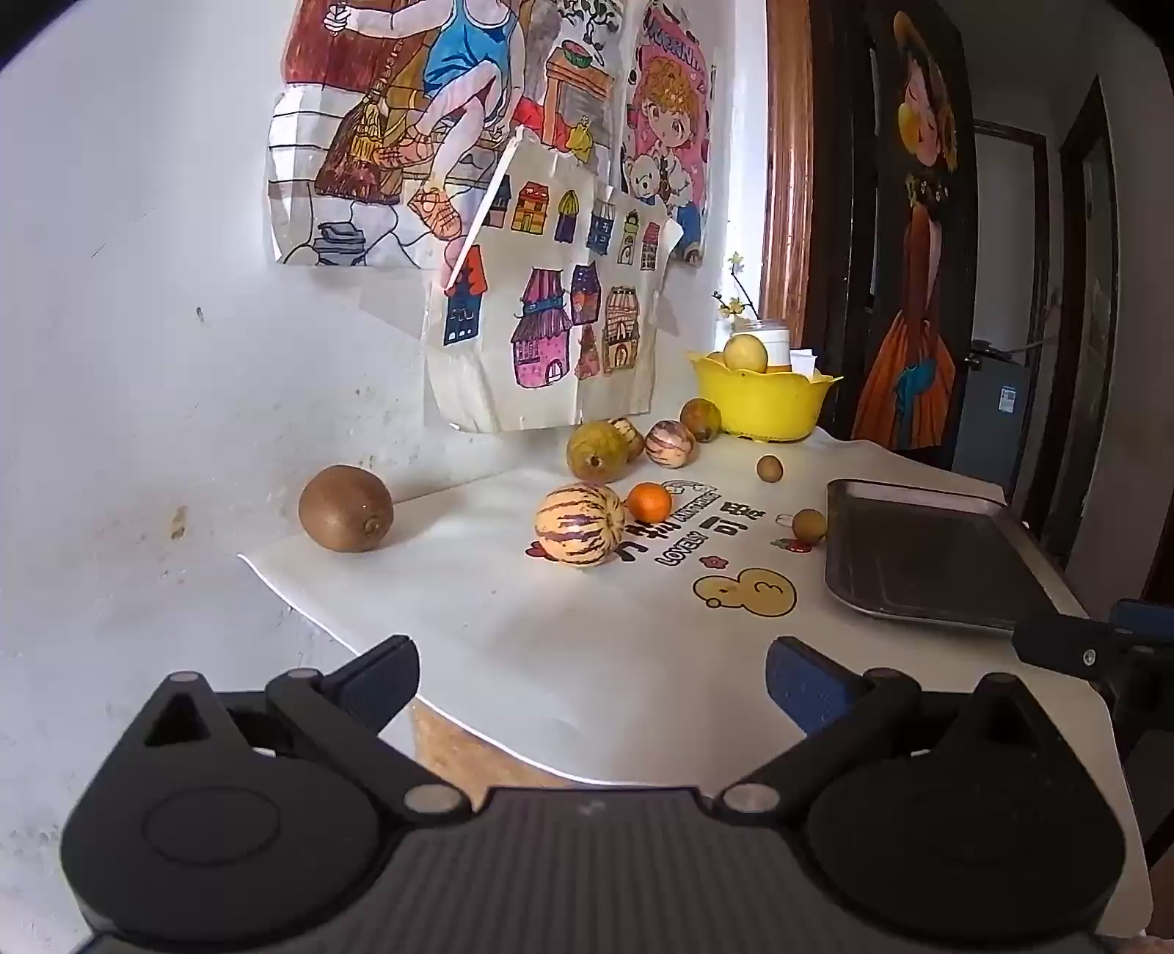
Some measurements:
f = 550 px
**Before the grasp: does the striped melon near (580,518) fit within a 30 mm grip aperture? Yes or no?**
no

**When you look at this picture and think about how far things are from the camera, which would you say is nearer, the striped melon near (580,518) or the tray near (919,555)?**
the striped melon

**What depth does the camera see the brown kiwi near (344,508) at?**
286 mm

